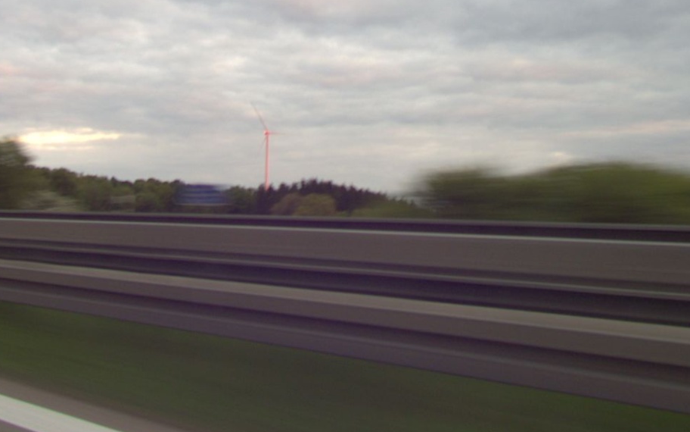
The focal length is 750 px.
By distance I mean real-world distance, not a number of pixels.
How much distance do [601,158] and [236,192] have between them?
40.5 feet

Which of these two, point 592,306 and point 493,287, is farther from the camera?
point 493,287

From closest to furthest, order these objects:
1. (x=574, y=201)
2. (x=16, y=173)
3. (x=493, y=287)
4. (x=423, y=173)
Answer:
1. (x=493, y=287)
2. (x=574, y=201)
3. (x=423, y=173)
4. (x=16, y=173)

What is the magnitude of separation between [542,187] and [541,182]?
36cm

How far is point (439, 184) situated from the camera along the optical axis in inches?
874

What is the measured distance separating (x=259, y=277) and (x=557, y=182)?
1615 cm

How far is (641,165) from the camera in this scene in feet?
78.4

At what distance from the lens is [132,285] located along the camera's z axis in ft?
40.5

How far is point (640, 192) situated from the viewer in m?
19.5

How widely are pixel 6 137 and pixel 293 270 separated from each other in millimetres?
36479

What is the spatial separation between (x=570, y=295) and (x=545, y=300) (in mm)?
382

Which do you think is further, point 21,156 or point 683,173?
point 21,156

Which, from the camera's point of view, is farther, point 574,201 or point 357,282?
point 574,201

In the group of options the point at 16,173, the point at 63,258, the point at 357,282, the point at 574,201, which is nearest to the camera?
the point at 357,282

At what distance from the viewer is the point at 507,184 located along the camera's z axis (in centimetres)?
2175

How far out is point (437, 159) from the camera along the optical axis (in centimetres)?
2267

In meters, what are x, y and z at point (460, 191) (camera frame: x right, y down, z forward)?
(3.31, -0.71, 22.45)

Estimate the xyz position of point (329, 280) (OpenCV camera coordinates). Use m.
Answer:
(-0.16, 0.59, 7.21)

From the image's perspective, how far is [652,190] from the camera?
2056cm

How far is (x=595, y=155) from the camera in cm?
2415

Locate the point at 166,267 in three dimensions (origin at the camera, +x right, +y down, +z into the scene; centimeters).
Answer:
(-204, 57, 843)

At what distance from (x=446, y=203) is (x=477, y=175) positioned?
1.41 metres

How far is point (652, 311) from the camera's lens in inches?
221
